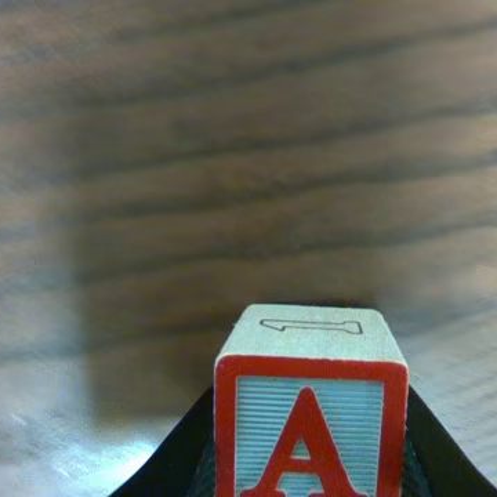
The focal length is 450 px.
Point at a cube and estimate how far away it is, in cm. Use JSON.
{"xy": [309, 372], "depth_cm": 6.7}
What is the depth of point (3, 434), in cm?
9.4
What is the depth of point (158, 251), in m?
0.09
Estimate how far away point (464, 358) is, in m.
0.11
